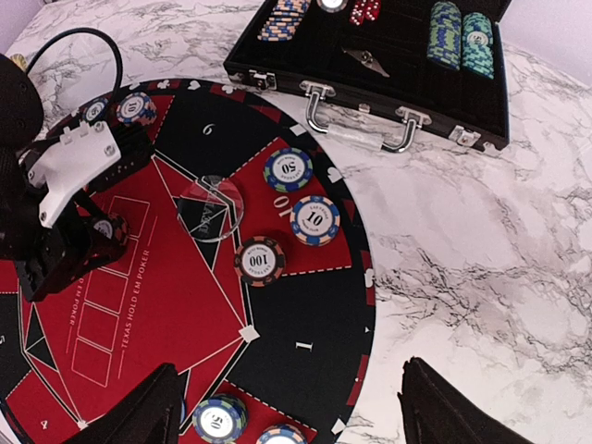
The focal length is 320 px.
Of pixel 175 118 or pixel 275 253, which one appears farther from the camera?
pixel 175 118

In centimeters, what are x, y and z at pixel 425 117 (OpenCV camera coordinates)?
(12.8, -9.5, 26.8)

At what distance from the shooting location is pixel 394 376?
232 mm

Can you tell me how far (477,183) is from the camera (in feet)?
0.910

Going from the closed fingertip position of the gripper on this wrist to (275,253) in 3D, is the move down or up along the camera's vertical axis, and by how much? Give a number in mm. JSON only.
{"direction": "up", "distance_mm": 25}

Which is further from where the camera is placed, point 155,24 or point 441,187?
point 155,24

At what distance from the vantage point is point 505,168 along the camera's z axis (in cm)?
28.0

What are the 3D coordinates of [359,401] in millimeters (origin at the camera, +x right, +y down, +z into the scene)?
(58, 148, 228)

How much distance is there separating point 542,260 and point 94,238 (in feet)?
1.319

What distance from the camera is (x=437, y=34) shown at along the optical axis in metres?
0.291

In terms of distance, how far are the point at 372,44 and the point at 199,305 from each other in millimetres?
327

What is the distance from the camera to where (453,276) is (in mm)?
253

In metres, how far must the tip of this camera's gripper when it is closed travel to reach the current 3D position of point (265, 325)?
0.161

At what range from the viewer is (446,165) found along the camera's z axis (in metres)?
0.285

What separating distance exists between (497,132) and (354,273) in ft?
0.644

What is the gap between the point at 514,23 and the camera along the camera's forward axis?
0.312 metres

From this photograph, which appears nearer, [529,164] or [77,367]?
[77,367]

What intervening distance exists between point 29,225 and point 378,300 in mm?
270

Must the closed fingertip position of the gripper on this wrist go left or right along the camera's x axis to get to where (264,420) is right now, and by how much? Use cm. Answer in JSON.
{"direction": "left", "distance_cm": 2.1}

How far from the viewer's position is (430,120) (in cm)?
27.0

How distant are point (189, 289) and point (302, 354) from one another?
110 mm

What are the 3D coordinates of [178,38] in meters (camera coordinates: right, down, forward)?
(-0.145, -0.240, 0.361)

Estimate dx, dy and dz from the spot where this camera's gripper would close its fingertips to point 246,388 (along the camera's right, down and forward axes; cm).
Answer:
(-3.5, 8.5, 14.1)

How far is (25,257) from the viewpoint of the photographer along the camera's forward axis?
0.174 m

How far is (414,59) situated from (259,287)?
0.940 ft
